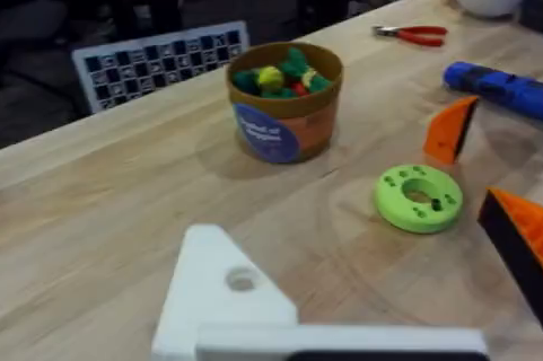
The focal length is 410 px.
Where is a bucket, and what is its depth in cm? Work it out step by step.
Pixel: (285, 125)
Edge pixels: (231, 102), (336, 102)
Apparent size = 336 - 231 = 105 px
Physical size ≈ 11.9 cm
Depth = focal length · physical size / apparent size = 410 · 11.9 / 105 = 46.5 cm
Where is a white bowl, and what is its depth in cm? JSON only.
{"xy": [488, 0], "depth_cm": 75.9}
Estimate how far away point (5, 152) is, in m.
0.544
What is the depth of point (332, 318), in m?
0.353
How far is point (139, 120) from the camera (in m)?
0.588
